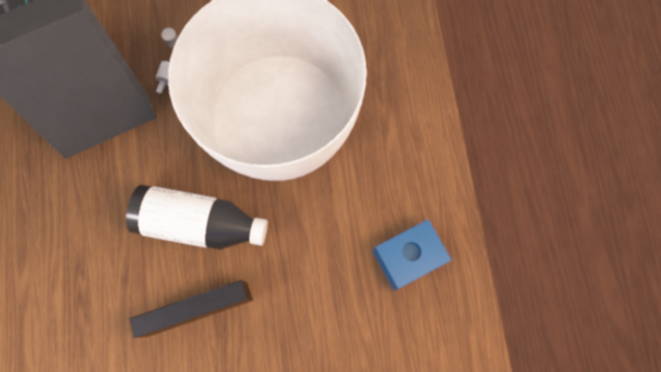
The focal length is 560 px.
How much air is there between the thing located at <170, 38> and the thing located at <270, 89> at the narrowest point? About 7.7 cm
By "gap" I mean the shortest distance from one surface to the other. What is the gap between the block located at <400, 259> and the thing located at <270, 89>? About 11.1 cm
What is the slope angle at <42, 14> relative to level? About 17°
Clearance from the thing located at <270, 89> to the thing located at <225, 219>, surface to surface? About 3.5 cm
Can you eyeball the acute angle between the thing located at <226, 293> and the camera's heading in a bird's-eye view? About 71°
